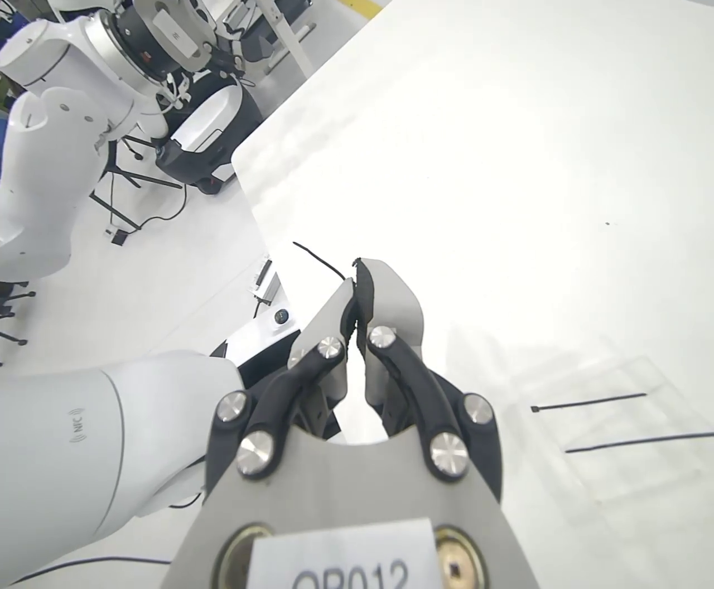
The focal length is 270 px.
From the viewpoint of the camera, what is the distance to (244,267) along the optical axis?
147.7cm

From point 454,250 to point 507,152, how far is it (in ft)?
0.450

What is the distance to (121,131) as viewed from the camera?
328 mm

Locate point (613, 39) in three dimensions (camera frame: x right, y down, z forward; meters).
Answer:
(0.295, -0.285, 0.293)

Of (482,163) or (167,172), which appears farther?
(167,172)

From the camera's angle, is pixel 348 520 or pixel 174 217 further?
pixel 174 217

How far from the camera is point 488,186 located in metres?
0.308

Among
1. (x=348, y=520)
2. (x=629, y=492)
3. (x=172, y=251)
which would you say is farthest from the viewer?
(x=172, y=251)

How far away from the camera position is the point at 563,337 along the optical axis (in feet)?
0.795

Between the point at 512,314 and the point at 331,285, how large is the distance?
0.730ft

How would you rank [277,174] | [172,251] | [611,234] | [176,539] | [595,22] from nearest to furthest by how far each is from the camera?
[611,234]
[595,22]
[277,174]
[176,539]
[172,251]

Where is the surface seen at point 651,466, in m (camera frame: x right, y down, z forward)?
(0.230, 0.148, 0.198)

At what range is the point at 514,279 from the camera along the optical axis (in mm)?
272

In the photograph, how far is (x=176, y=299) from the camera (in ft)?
5.476

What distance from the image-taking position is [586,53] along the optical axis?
302 mm

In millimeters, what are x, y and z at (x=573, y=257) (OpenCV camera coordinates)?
(213, -23, 255)

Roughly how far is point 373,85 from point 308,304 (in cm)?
38.8

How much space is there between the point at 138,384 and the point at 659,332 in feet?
1.990

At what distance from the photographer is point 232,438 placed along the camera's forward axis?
0.063 meters

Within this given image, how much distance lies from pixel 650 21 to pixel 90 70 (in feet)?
2.099

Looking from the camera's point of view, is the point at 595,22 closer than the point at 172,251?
Yes

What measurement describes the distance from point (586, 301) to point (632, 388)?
0.079 metres

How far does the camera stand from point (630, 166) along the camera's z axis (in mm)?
255
